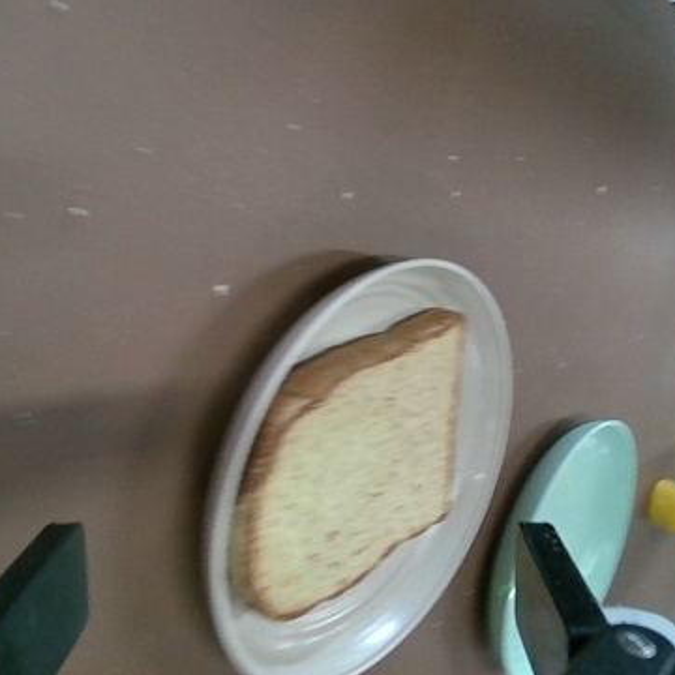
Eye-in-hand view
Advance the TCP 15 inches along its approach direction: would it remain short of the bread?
Nope
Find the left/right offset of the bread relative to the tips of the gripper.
Right 0.5 inches
